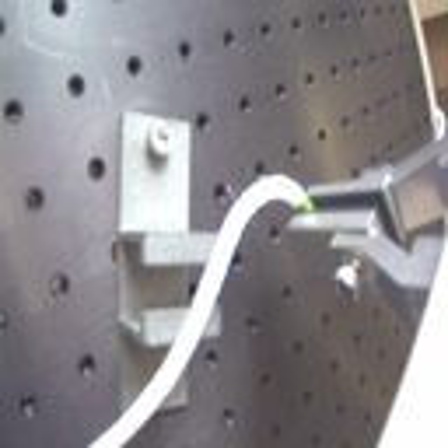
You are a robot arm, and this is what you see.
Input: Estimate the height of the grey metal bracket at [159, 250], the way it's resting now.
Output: 0.028 m.
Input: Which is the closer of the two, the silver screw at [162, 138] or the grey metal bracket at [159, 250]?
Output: The grey metal bracket.
